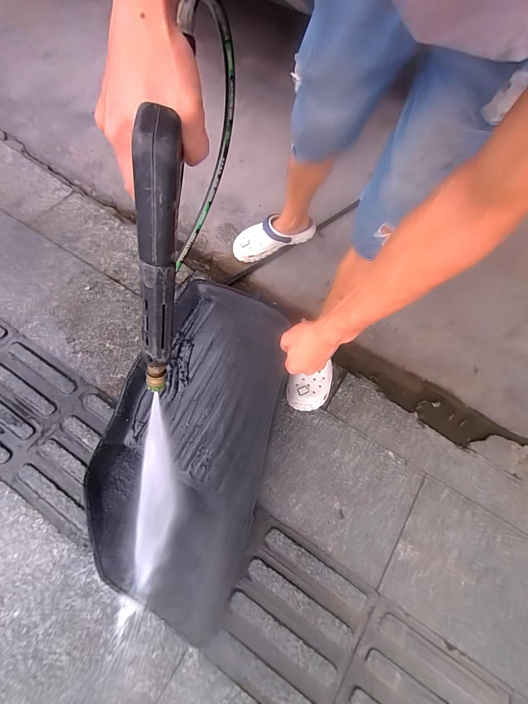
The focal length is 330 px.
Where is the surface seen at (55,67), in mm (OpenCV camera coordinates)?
(-903, -1231, 1436)

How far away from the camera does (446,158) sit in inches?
17.19

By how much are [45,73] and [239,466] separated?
5.975ft

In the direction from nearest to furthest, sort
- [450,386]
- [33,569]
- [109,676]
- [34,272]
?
[109,676] → [33,569] → [450,386] → [34,272]

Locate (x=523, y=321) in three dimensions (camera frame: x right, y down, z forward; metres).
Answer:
(0.821, -0.097, 1.048)

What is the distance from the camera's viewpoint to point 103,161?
4.146ft

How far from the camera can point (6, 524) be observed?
2.611 feet

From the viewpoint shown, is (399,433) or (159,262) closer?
(159,262)

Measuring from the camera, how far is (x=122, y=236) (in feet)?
3.841

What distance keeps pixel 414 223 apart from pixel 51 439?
96.8 centimetres

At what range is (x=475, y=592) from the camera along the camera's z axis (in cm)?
74.9

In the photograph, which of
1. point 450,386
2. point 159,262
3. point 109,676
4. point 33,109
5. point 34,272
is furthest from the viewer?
point 33,109

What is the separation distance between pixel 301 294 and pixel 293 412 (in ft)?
1.240

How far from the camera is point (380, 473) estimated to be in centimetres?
85.8

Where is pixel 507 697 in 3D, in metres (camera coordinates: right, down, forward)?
(0.498, 0.705, 0.677)

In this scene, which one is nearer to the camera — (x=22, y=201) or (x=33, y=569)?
(x=33, y=569)

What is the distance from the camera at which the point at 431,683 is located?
0.686m

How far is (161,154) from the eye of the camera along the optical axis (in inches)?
9.12

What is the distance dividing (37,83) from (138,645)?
1.989 meters

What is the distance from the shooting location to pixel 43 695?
2.205ft

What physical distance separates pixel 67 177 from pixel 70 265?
410 millimetres

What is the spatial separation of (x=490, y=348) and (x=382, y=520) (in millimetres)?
610

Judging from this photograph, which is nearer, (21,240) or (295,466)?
(295,466)
